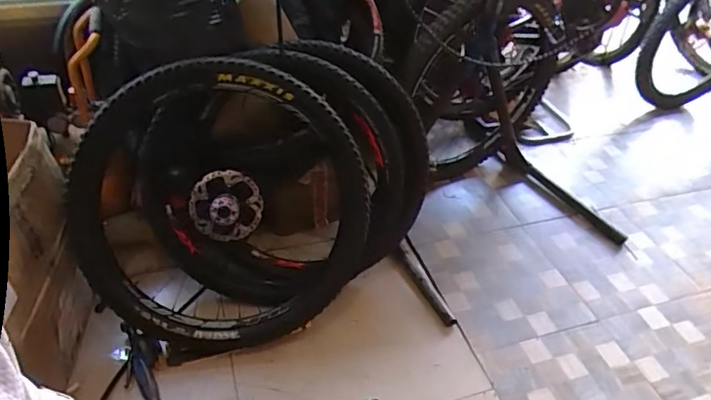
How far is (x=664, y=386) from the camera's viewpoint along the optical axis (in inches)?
51.30

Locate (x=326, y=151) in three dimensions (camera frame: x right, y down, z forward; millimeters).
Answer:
(-74, -125, 1303)

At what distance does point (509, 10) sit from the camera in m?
1.512

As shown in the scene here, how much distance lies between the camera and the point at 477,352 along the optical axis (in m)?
1.328

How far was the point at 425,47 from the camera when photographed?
55.34 inches

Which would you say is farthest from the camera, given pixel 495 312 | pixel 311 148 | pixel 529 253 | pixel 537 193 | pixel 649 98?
pixel 649 98

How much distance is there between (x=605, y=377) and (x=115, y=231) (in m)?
1.332

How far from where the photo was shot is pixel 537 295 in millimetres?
1490

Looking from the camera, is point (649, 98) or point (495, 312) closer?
point (495, 312)

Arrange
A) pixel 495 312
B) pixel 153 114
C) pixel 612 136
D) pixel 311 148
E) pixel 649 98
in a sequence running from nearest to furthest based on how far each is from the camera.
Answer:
pixel 153 114
pixel 311 148
pixel 495 312
pixel 612 136
pixel 649 98

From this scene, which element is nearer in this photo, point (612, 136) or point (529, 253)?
point (529, 253)

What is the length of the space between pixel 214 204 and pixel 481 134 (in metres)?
1.163

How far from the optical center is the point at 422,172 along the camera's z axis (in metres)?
1.354

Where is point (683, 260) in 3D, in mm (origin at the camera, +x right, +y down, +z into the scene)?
(1053, 195, 1642)

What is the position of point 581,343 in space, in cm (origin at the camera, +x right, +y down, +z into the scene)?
(60.6, 38.5, 137.5)

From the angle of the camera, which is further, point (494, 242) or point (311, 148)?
point (494, 242)

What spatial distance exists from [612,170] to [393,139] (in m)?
1.159

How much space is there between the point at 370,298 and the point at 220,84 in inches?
27.69

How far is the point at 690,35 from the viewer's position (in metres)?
2.239

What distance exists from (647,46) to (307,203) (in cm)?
168.5

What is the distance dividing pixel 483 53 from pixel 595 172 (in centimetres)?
84.0

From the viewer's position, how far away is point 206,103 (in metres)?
1.200

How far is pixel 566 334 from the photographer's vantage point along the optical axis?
1393mm
